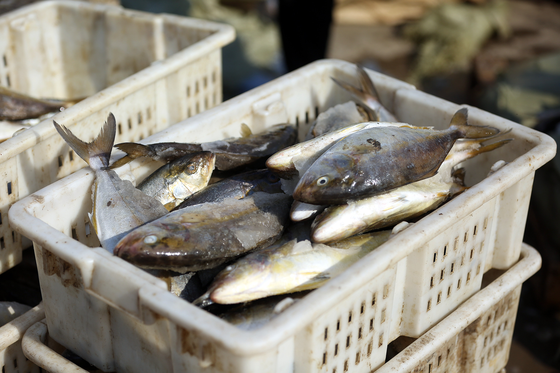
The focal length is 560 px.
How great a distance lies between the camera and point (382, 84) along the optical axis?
295cm

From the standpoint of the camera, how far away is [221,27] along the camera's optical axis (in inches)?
132

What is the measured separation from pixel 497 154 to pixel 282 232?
3.79ft

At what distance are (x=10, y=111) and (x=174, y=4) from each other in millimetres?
3299

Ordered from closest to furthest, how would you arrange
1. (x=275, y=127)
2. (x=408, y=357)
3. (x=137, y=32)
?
1. (x=408, y=357)
2. (x=275, y=127)
3. (x=137, y=32)

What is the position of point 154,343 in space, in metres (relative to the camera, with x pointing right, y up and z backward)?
(-0.40, -0.50, -1.78)

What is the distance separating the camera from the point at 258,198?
2.21 meters

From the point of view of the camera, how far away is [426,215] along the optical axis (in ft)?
7.26

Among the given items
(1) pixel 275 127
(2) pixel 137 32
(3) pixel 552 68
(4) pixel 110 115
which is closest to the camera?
(4) pixel 110 115

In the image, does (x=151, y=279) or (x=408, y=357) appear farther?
(x=408, y=357)

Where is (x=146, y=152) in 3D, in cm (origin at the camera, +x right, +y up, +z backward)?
(-54, 14, -229)

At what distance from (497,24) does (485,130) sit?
6.54m

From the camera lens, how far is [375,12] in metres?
8.57

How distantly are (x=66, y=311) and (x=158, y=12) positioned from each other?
4.27 metres

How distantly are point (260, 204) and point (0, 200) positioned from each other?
1.16 metres

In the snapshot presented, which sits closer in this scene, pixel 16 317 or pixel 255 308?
pixel 255 308

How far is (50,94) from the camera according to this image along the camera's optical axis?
382cm

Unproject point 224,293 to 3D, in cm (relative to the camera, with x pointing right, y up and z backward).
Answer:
(-18, -34, -177)

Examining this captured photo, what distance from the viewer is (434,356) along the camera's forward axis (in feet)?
6.91

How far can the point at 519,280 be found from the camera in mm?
2355

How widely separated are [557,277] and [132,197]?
121 inches

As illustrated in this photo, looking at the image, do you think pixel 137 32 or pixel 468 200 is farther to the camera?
pixel 137 32

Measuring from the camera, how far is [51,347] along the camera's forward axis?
7.23 feet
